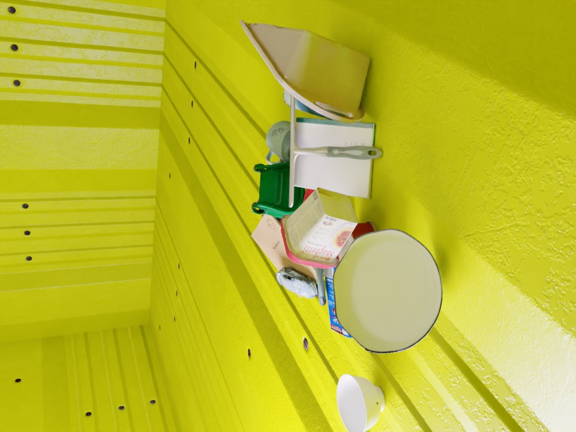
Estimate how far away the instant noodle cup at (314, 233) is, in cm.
103.9
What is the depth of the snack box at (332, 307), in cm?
117.8
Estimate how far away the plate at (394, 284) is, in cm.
93.2
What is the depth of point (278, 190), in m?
1.24
